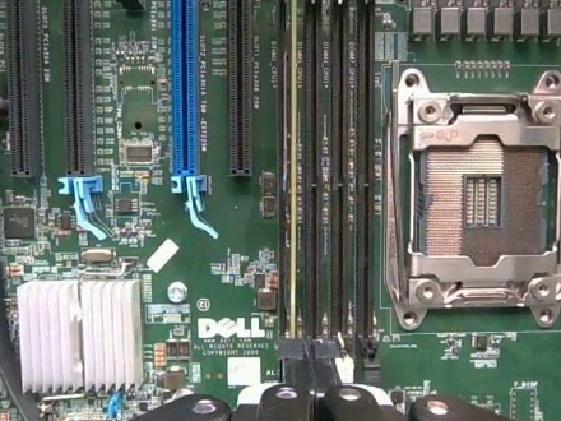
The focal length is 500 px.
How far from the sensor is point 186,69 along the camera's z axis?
188mm

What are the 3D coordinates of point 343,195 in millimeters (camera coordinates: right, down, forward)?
(25, -6, 196)

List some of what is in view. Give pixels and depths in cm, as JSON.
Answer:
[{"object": "processor socket", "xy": [482, 197], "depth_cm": 19.9}, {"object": "motherboard", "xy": [189, 272], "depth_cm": 20.0}]

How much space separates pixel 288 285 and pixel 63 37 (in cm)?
12.9

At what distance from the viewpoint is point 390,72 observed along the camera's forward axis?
19.6 centimetres

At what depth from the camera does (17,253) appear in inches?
7.76

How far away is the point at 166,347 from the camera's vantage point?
0.660 feet

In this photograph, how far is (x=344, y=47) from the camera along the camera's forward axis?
0.634 ft

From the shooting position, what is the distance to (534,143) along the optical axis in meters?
0.194

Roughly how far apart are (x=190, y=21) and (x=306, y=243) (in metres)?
0.095

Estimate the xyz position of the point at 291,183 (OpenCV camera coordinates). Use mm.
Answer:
(4, -11, 194)

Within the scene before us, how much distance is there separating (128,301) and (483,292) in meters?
0.139

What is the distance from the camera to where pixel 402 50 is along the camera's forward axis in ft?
0.643

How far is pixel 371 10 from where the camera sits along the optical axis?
0.629 ft

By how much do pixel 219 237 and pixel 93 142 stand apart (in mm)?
62
